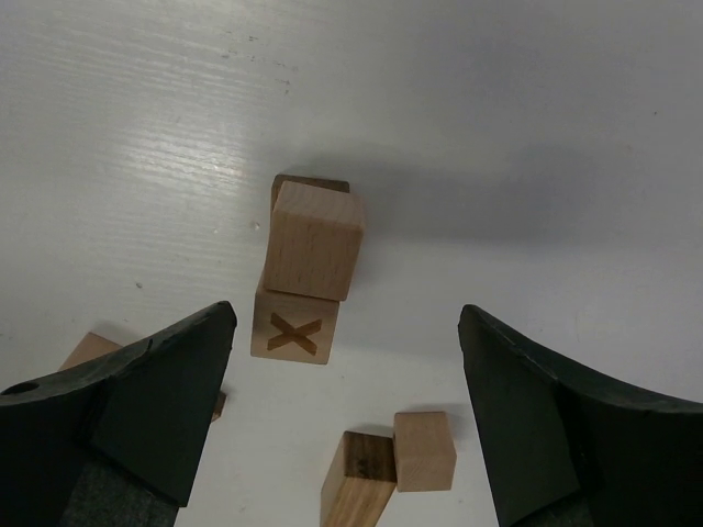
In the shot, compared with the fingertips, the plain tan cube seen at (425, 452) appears lower.
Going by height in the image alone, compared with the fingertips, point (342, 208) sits higher.
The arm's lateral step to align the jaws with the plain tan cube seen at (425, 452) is 3.9 cm right.
